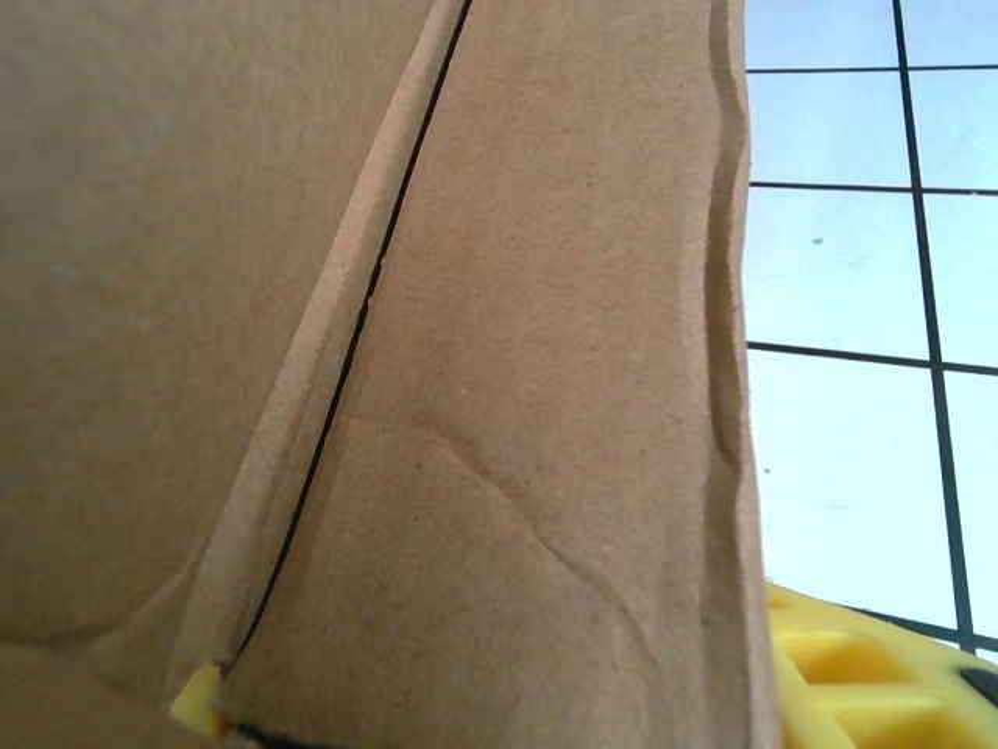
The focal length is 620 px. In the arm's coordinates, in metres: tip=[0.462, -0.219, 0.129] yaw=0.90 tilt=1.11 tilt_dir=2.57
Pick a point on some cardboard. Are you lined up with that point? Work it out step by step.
Cardboard: at (521, 568)
Going straight down, the gripper lands at: (505, 602)
Gap right in the image ≈ 0.008 m
Gap up in the image ≈ -0.007 m (measured in the arm's xy plane; from this camera angle, the point appears above the landing spot)
Image right, in the arm's axes = (cos(yaw), sin(yaw)) = (cos(0.90), sin(0.90)) = (0.622, 0.783)
Image up, in the arm's axes = (-sin(yaw), cos(yaw)) = (-0.783, 0.622)
Move = gap right × image right + gap up × image up = 0.008 × (0.622, 0.783) + (-0.007) × (-0.783, 0.622) = (0.010, 0.002) m
New position = tip + move = (0.462, -0.219) + (0.010, 0.002) = (0.472, -0.217) m
Distance to move = √(0.010² + 0.002²) = 0.010 m
Lined up (within 0.02 m)? 0.010 < 0.02, so yes
